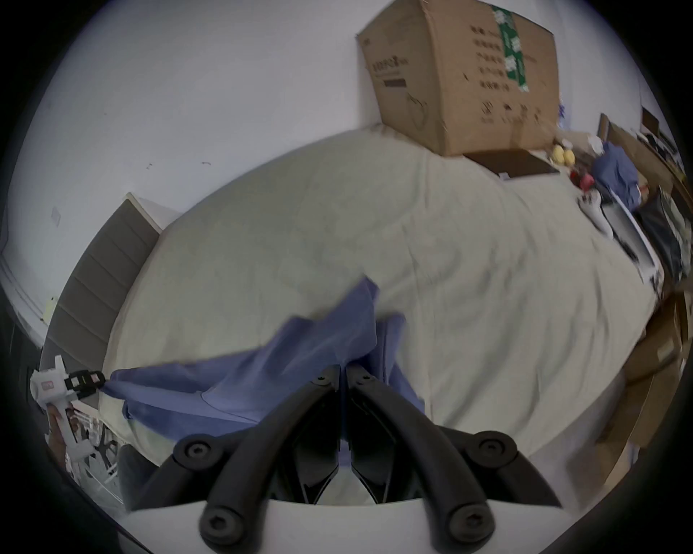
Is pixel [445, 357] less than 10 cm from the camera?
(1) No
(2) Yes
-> (1)
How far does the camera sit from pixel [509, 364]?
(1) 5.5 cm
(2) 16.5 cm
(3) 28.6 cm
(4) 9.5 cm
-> (2)
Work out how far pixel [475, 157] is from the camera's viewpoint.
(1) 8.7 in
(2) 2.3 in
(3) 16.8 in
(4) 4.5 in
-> (3)
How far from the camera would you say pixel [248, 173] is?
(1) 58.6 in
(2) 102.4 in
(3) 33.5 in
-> (3)
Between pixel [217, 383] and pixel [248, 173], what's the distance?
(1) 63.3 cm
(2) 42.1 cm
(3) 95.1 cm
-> (3)
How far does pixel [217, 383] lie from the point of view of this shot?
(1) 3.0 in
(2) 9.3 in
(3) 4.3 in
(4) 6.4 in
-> (2)
